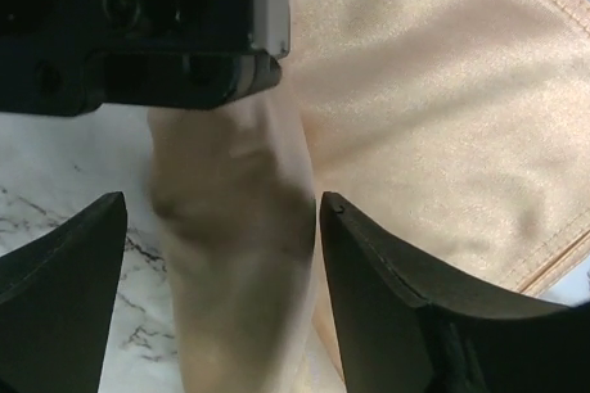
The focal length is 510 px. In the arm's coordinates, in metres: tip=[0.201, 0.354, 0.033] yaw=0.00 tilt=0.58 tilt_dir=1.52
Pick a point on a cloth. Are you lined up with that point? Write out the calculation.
Cloth: at (468, 99)
Where the gripper would land: (222, 195)
Offset right in the picture: about 0.080 m
Offset up in the picture: about 0.027 m
Picture right, in the arm's axes = (cos(yaw), sin(yaw)) = (cos(0.00), sin(0.00)) = (1.000, 0.000)
Picture up, in the arm's axes = (-sin(yaw), cos(yaw)) = (0.000, 1.000)
Move = offset right * picture right + offset up * picture up = 0.080 * (1.000, 0.000) + 0.027 * (0.000, 1.000) = (0.080, 0.027) m
Goal = tip + move = (0.201, 0.354) + (0.080, 0.027) = (0.281, 0.381) m
Distance to move = sqrt(0.080^2 + 0.027^2) = 0.084 m
Lined up (within 0.02 m)? 0.084 >= 0.02, so no
